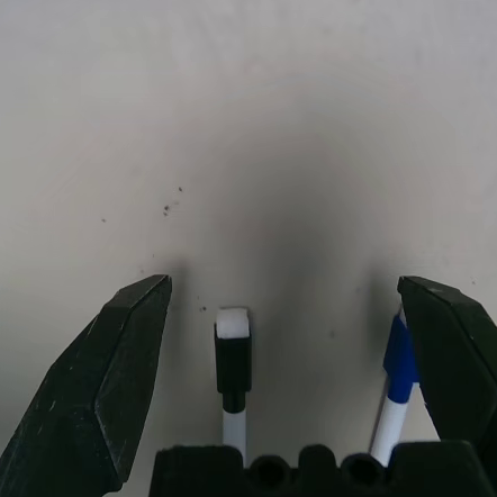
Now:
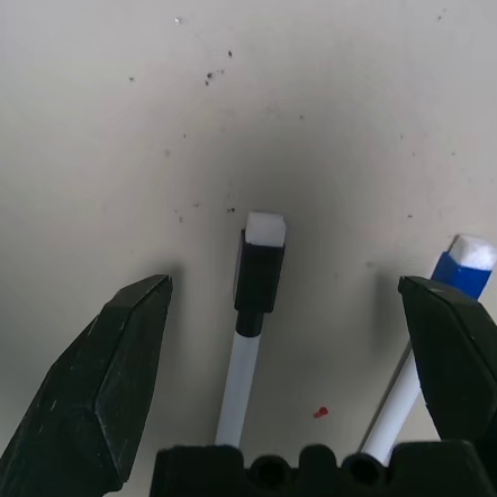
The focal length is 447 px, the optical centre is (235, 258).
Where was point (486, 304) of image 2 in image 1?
hidden
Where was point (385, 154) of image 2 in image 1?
[325, 235]
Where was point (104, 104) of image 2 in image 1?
[76, 230]
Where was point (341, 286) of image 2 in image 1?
[309, 349]
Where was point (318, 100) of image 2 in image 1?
[257, 201]
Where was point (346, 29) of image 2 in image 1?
[270, 143]
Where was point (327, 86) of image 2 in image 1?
[263, 188]
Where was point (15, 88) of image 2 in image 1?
[1, 229]
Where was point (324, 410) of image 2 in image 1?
hidden
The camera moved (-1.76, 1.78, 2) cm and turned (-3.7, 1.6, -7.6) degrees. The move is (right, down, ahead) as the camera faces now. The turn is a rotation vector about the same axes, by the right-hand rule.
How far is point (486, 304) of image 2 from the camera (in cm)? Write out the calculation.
Same point in image 1: hidden, so can't triangulate
Depth ≈ 16.6 cm
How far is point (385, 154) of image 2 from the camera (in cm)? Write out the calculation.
Same point in image 1: (325, 235)
Lens distortion: small
With the camera's turn undone = (325, 235) rotated by (3.7, -1.6, 7.6) degrees = (317, 218)
Parallax in x = 317 - 385 = -68 px
Pixels from centre = 317 - 235 = 82 px
Depth = (focal length * move right - pixels from centre * move ahead) / parallax = (447 * (-1.76) - 82 * 2) / (-68) = (-786.72 - 164) / (-68) = -950.72 / (-68) = 14.0 cm
